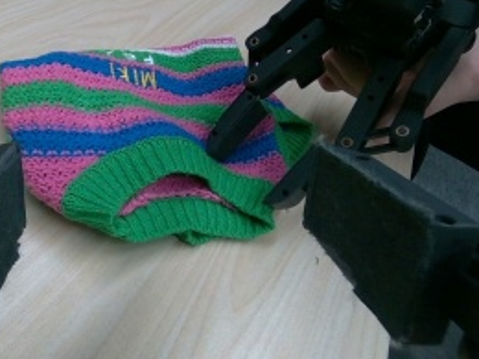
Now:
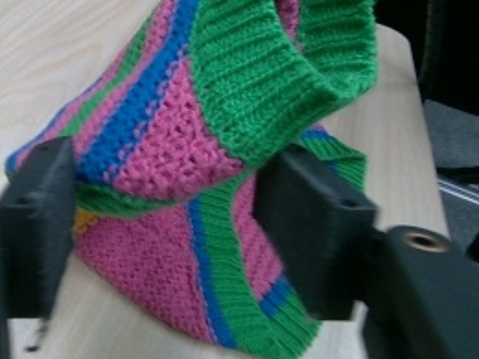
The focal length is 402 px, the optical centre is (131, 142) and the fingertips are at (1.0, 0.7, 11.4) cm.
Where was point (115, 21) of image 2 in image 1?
[164, 1]
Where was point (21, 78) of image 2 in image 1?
[79, 26]
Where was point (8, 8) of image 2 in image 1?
out of view
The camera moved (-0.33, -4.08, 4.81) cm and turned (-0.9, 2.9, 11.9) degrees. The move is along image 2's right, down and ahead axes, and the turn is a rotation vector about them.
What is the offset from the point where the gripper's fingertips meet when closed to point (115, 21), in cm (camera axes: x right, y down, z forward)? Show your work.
Same point in image 1: (164, 1)
Lens distortion: small
Corrected for the turn = (164, 1) rotated by (0.9, -2.9, -11.9) degrees = (113, -8)
Parallax in y = -8 − 21 = -29 px
Pixels from centre = -8 − 142 = -150 px
Depth = (focal length × move down − pixels from centre × move ahead) ÷ parallax = (402 × (-4.08) − (-150) × 4.81) ÷ (-29) = (-1640.16 − (-721.5)) ÷ (-29) = -918.66 ÷ (-29) = 31.7 cm
Right of the camera = (x − centre x) × depth ÷ focal length = (115 − 131) × 31.7 ÷ 402 = -1.3 cm
Down from the camera = (y − centre y) × depth ÷ focal length = (21 − 142) × 31.7 ÷ 402 = -9.5 cm
Offset = (right, down, depth) − fingertips = (-1.3, -9.5, 31.7) − (1.0, 0.7, 11.4) = (-2.3, -10.2, 20.3) cm
Between the fingers? no
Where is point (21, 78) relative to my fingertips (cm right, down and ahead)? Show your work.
Same point in image 1: (79, 26)
Lens distortion: small
Corrected for the turn = (79, 26) rotated by (0.9, -2.9, -11.9) degrees = (34, 34)
Parallax in y = 34 − 78 = -44 px
Pixels from centre = 34 − 142 = -108 px
Depth = (focal length × move down − pixels from centre × move ahead) ÷ parallax = (402 × (-4.08) − (-108) × 4.81) ÷ (-44) = (-1640.16 − (-519.48)) ÷ (-44) = -1120.68 ÷ (-44) = 25.5 cm
Right of the camera = (x − centre x) × depth ÷ focal length = (21 − 131) × 25.5 ÷ 402 = -7.0 cm
Down from the camera = (y − centre y) × depth ÷ focal length = (78 − 142) × 25.5 ÷ 402 = -4.1 cm
Offset = (right, down, depth) − fingertips = (-7.0, -4.1, 25.5) − (1.0, 0.7, 11.4) = (-8.0, -4.8, 14.1) cm
Between the fingers? no
